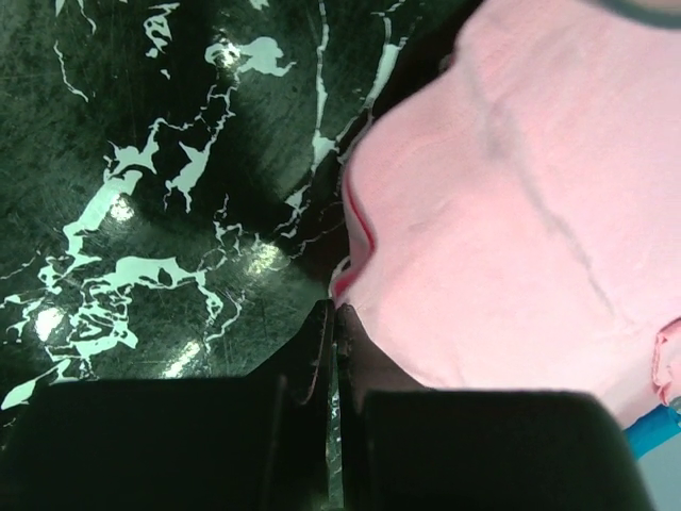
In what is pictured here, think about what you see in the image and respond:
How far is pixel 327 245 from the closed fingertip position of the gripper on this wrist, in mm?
29

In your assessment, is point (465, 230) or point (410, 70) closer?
point (410, 70)

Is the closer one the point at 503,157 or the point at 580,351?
the point at 503,157

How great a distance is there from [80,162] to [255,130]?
0.049 m

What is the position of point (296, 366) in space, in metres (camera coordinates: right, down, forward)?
(-0.010, 0.023, 0.088)

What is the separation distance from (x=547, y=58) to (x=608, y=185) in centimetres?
9.2

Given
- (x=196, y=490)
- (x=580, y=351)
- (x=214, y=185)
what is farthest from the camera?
(x=580, y=351)

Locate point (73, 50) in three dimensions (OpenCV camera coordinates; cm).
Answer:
(-6.3, -4.9, 9.7)

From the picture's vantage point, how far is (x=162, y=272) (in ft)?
0.466

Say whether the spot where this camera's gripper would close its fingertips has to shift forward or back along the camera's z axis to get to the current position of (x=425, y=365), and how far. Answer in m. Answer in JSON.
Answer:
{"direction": "forward", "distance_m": 0.099}

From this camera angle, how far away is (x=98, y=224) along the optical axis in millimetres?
124

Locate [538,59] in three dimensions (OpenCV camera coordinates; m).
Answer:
(0.071, -0.072, 0.148)

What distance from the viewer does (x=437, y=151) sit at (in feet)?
0.504

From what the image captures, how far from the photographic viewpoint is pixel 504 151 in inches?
6.56

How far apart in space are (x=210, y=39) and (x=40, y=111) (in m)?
0.045

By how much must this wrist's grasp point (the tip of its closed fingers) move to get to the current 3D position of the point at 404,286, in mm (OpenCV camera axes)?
(31, -6, 45)

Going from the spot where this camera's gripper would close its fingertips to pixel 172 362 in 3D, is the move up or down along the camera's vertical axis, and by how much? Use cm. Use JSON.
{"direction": "down", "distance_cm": 2.3}

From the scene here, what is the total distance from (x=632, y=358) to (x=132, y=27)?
18.38 inches

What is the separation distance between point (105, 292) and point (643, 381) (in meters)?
0.538

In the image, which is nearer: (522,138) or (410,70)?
(410,70)

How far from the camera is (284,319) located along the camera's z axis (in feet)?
0.589

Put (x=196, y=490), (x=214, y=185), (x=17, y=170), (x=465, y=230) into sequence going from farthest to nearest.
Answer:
(x=465, y=230) → (x=214, y=185) → (x=17, y=170) → (x=196, y=490)

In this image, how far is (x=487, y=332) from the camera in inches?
9.90

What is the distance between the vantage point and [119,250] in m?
0.131

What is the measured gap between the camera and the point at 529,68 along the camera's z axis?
14.9cm

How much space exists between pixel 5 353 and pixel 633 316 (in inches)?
15.61

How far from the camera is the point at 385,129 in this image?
5.52 inches
